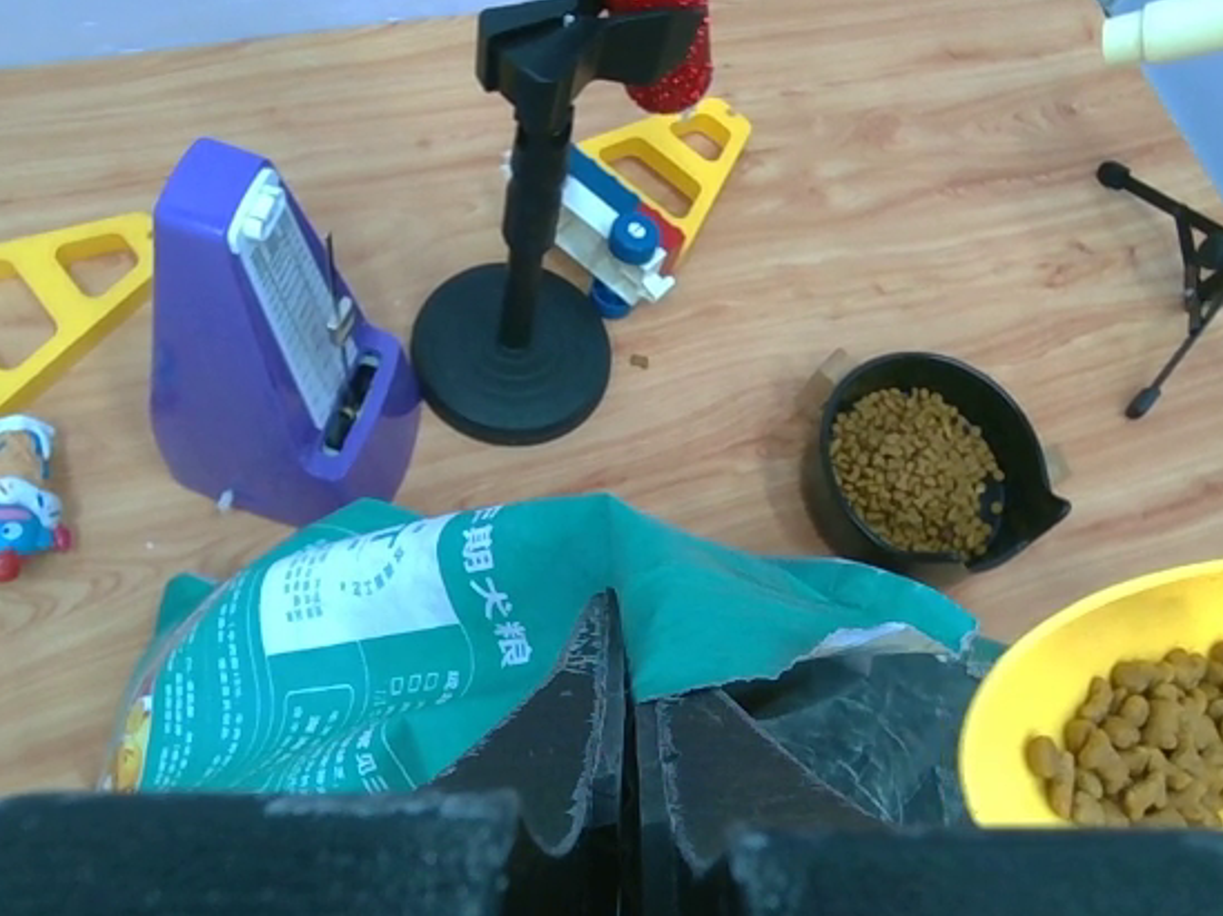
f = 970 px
<question>How far away from the viewer does the black bowl sit?</question>
<answer>About 53.3 centimetres.</answer>
<question>will need to grip the black bowl, how wide is it</question>
<answer>About 13.3 centimetres.</answer>
<question>Range to the teal bag?</question>
<answer>About 16.7 centimetres.</answer>
<question>How far is the black bowl near (910,373) from the teal bag near (337,665)?</question>
<answer>About 42.9 centimetres.</answer>
